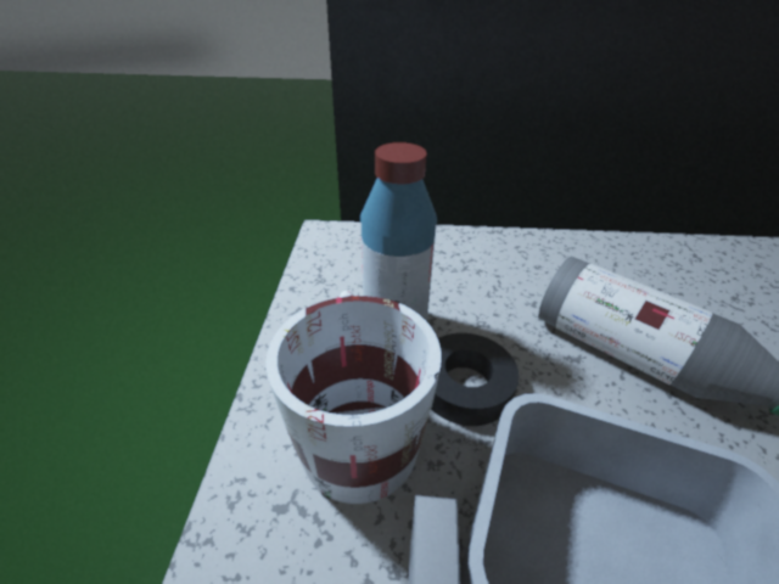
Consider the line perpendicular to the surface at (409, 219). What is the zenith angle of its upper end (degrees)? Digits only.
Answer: 67
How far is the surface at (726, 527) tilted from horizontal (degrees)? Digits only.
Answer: 90
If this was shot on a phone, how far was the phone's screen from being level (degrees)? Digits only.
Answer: 51
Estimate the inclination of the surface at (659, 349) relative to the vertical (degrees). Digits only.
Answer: 18
